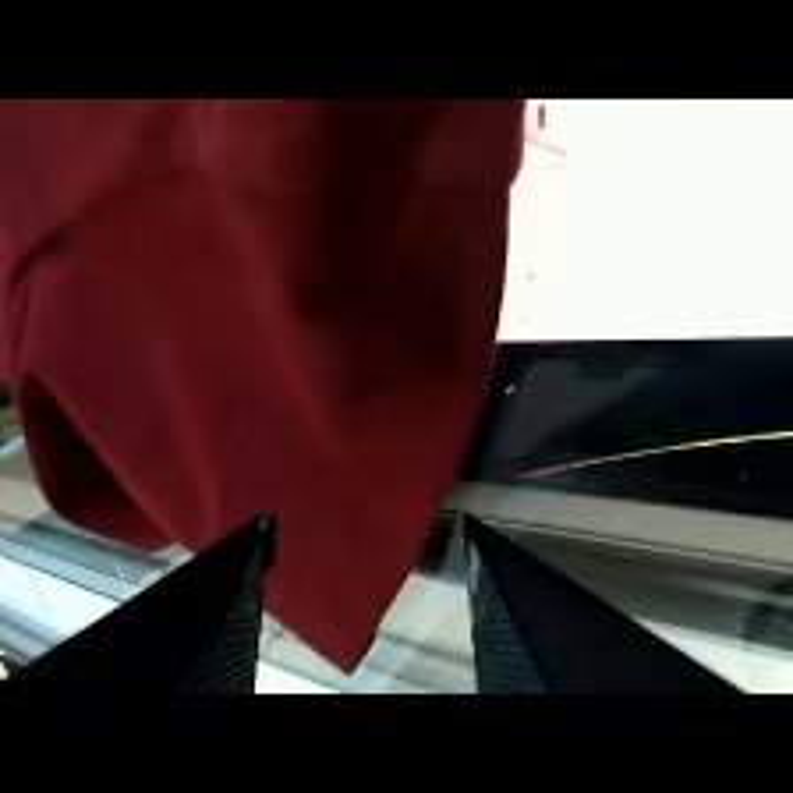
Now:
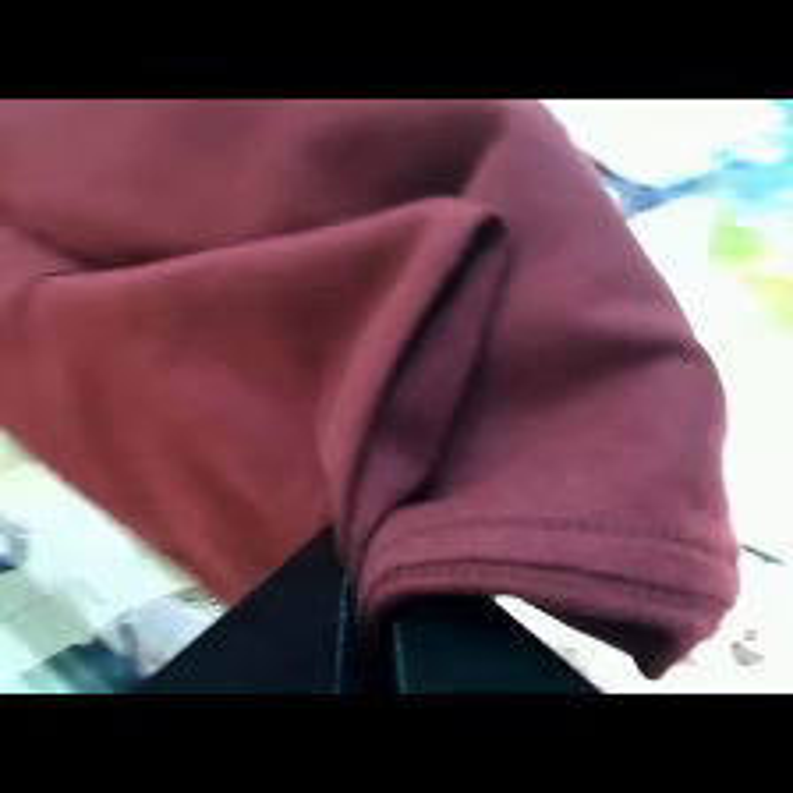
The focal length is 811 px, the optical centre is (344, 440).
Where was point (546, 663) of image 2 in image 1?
on the gripper
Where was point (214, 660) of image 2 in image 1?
on the gripper
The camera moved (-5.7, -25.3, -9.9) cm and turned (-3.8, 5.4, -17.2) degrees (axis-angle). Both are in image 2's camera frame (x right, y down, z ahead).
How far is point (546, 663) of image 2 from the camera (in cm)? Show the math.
Match in image 1: it moves with the camera, so can't triangulate
Estimated depth ~ 10.4 cm
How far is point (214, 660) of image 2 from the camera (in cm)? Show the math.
Match in image 1: it moves with the camera, so can't triangulate
Estimated depth ~ 10.6 cm
